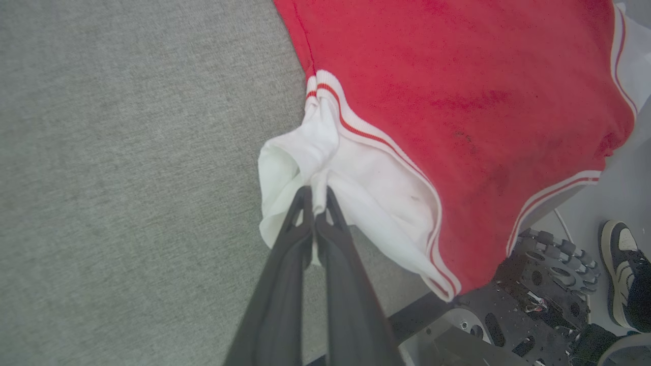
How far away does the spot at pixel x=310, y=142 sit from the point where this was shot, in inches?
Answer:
Somewhere near 5 inches.
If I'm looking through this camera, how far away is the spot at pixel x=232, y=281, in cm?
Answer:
Approximately 14 centimetres.
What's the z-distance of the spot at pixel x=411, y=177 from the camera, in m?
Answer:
Somewhere near 0.15 metres.
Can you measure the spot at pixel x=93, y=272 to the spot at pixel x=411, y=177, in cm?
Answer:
About 18 centimetres, straight-line.
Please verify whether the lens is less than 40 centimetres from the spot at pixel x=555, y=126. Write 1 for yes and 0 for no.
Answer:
1
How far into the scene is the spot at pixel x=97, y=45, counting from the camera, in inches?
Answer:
About 5 inches.
